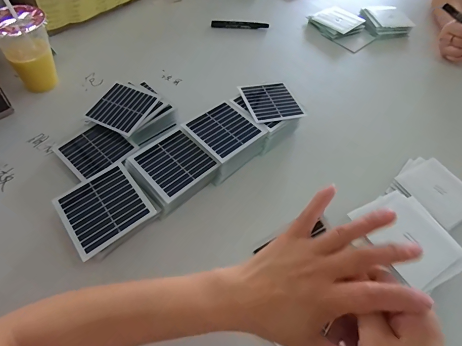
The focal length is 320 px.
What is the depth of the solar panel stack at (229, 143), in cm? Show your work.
Edges: (183, 127), (266, 134)
Actual span ≈ 12.4 cm
Span in pixels = √((266 - 183)² + (134 - 127)²) = 83 px
Distance from the camera = focal length · actual span / span in pixels = 320 · 12.4 / 83 = 47.8 cm
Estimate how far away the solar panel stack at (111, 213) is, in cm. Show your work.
Edges: (68, 234), (140, 187)
Actual span ≈ 10.5 cm
Span in pixels = √((140 - 68)² + (234 - 187)²) = 86 px
Distance from the camera = focal length · actual span / span in pixels = 320 · 10.5 / 86 = 39.1 cm
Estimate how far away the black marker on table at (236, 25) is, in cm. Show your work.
Edges: (210, 24), (269, 26)
Actual span ≈ 13.5 cm
Span in pixels = √((269 - 210)² + (26 - 24)²) = 59 px
Distance from the camera = focal length · actual span / span in pixels = 320 · 13.5 / 59 = 73.2 cm
